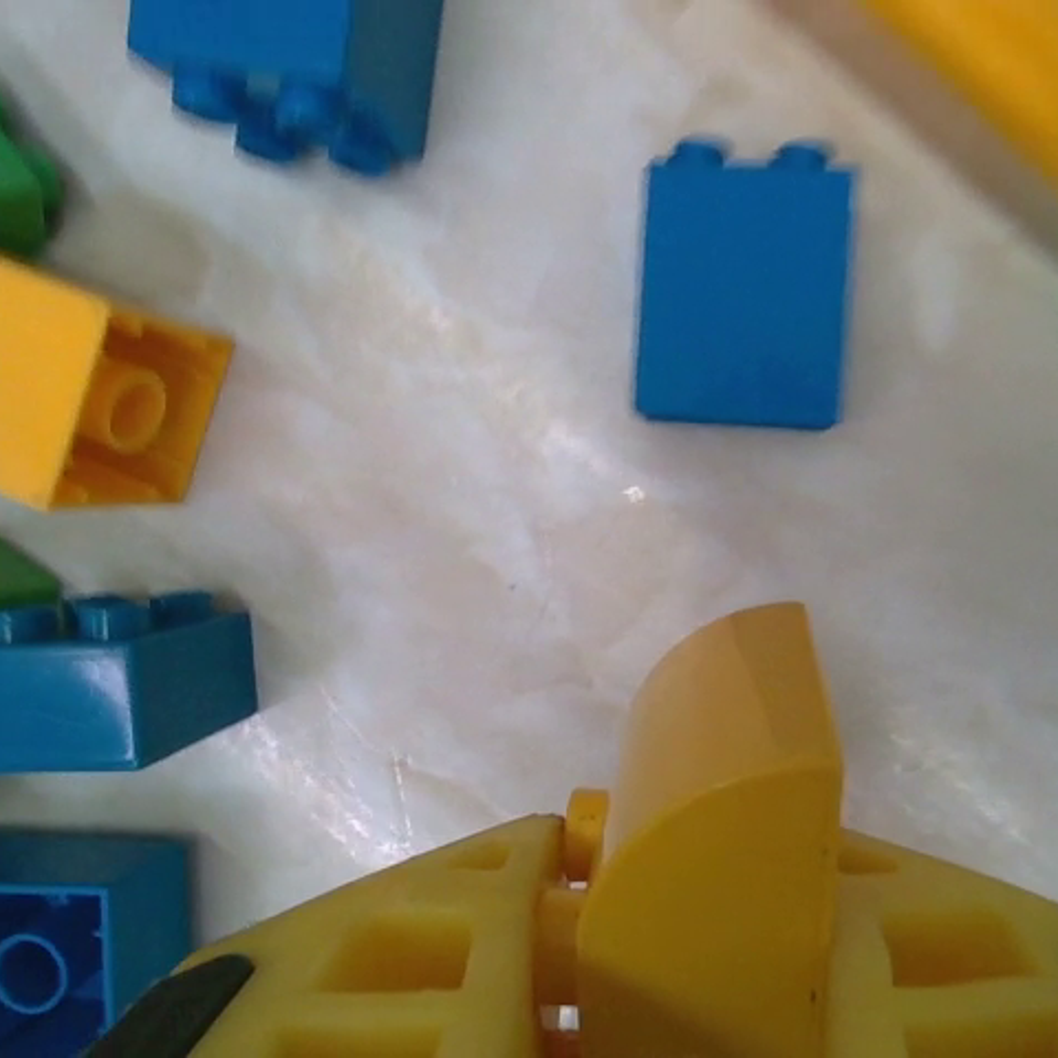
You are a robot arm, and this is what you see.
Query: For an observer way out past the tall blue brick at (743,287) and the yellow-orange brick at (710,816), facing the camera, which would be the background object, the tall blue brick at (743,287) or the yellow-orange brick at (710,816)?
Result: the yellow-orange brick
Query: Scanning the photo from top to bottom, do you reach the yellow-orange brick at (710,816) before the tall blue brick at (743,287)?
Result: no
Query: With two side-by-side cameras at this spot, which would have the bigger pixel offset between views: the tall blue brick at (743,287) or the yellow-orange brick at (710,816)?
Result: the yellow-orange brick
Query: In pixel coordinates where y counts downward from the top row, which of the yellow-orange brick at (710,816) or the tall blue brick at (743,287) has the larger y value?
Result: the yellow-orange brick
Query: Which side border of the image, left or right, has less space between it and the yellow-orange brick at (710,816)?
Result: right
